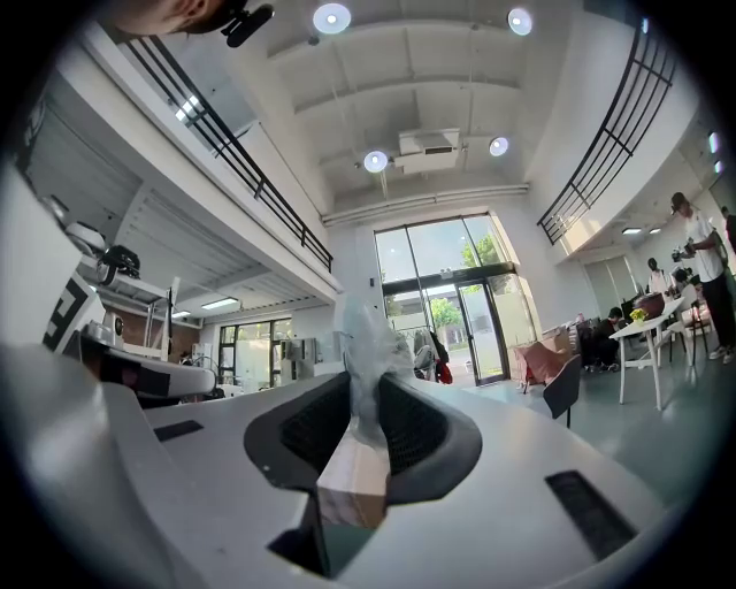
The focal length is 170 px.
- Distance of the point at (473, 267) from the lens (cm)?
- 403.6 centimeters
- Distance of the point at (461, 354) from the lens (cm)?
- 354.9 centimeters
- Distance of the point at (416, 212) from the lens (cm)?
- 459.4 centimeters
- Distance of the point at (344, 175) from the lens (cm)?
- 456.1 centimeters
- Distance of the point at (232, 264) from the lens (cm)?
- 244.7 centimeters
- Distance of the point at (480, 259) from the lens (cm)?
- 410.8 centimeters
